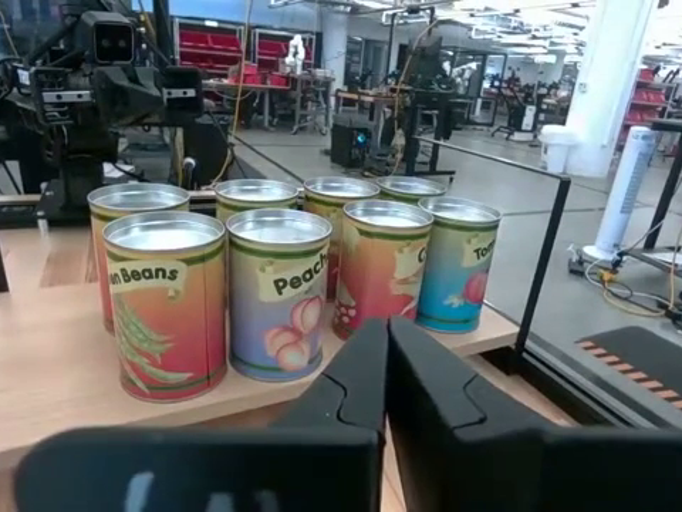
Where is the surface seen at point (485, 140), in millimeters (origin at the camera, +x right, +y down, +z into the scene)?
(1668, -1341, 5340)

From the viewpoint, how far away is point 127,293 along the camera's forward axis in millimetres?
248

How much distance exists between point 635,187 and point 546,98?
6.885 ft

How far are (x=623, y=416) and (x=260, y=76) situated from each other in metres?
5.41

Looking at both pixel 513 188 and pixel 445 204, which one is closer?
pixel 445 204

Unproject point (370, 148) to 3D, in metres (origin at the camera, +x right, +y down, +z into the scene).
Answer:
(0.322, -1.195, 5.142)

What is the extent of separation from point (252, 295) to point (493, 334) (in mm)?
218

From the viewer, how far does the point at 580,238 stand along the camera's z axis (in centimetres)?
386.6

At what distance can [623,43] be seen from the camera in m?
4.39

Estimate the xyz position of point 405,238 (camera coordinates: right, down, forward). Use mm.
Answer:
(45, -12, 321)

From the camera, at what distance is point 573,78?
198.34 inches

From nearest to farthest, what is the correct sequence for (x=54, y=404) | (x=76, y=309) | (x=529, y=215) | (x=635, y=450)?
(x=635, y=450) → (x=54, y=404) → (x=76, y=309) → (x=529, y=215)

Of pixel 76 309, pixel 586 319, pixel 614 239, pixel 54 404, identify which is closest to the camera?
pixel 54 404

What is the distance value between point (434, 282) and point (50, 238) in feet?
1.72

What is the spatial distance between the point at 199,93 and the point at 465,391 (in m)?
0.60

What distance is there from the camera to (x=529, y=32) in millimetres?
4961

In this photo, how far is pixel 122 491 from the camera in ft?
0.11

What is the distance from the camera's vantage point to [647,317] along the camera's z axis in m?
2.58

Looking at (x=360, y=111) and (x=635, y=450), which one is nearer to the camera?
(x=635, y=450)

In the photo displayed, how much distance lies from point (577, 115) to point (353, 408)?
5514 millimetres

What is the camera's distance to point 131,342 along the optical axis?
26.1 centimetres

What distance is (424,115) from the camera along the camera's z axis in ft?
16.67
